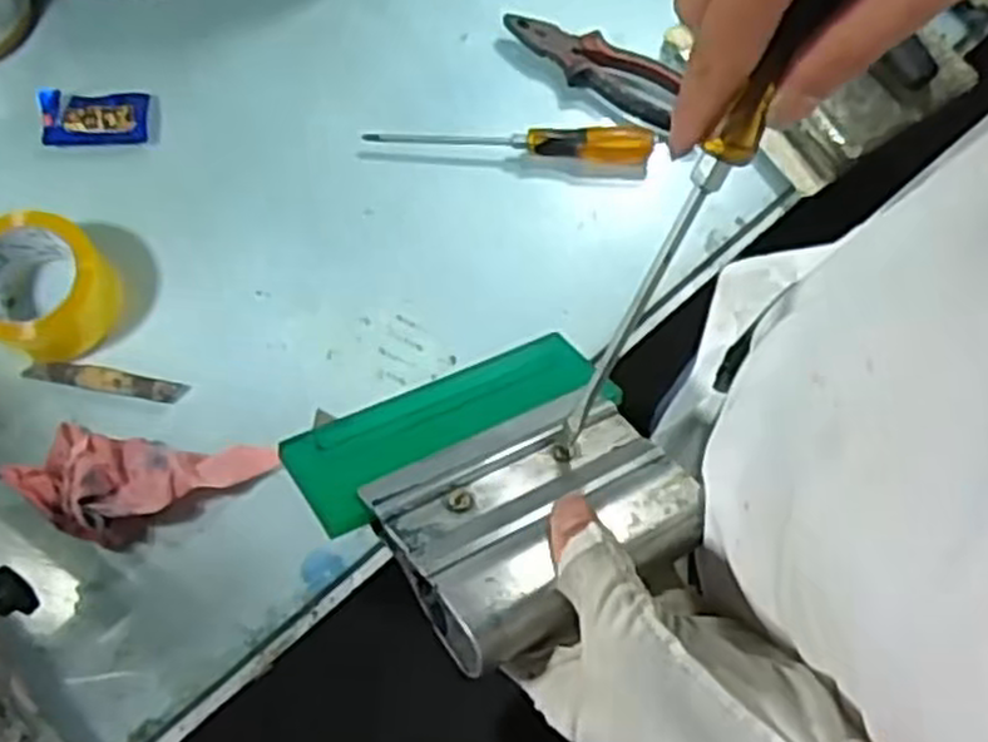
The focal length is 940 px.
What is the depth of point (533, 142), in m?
0.777
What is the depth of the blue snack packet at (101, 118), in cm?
79.8
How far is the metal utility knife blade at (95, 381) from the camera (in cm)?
73.7
